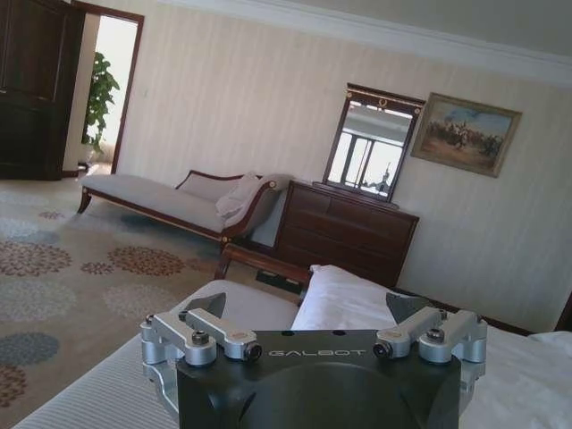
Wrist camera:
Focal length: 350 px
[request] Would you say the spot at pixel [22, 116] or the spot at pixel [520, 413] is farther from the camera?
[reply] I'd go with the spot at pixel [22, 116].
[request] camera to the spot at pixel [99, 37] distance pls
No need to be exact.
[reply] 4.2 m, roughly.
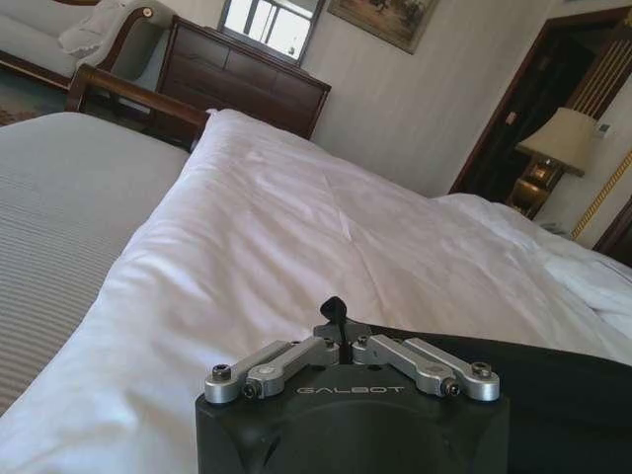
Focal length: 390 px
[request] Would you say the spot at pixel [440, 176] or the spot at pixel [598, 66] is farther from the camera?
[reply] I'd go with the spot at pixel [440, 176].
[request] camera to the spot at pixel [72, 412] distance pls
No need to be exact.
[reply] 0.2 m, roughly.
